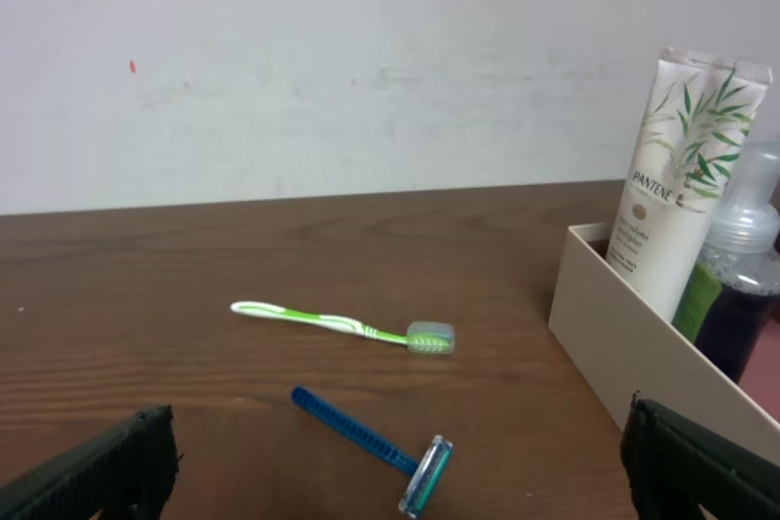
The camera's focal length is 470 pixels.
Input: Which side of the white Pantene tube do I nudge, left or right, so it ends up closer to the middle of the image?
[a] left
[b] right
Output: [b]
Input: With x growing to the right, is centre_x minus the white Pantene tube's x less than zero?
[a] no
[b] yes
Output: [b]
